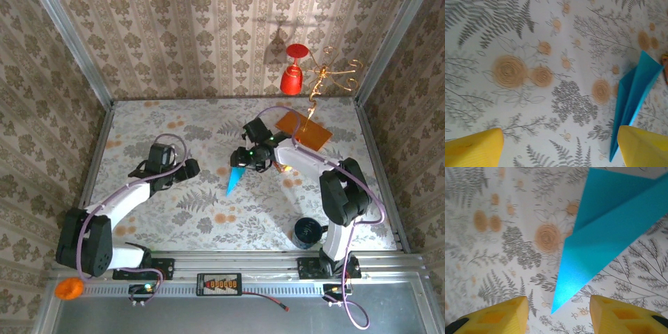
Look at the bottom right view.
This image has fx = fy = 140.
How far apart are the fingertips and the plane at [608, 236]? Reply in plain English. It's 0.077 meters.
